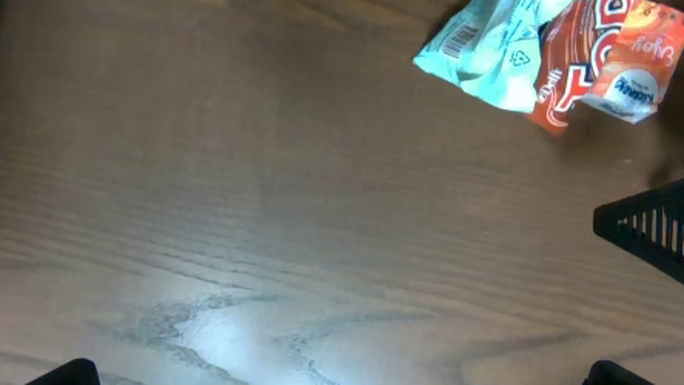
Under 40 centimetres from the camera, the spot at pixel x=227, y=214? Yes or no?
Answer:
yes
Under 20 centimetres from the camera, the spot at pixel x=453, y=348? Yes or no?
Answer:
no
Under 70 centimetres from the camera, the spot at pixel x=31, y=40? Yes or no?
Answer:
yes
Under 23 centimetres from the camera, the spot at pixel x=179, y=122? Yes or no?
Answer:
no
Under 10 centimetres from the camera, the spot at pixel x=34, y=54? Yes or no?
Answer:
no
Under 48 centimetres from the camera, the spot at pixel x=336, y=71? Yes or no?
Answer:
yes
